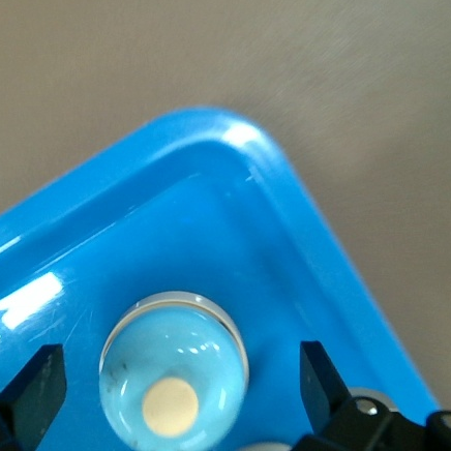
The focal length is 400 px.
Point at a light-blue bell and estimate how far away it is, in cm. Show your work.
Position in the image: (174, 373)
Endpoints: (99, 371), (247, 371)
Apparent span = 247 − 99 = 148 px
Actual span ≈ 5.9 cm
Depth = focal length × actual span / apparent span = 400 × 5.9 / 148 = 15.9 cm
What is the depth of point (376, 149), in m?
0.190
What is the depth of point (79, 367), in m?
0.183
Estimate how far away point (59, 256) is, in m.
0.180
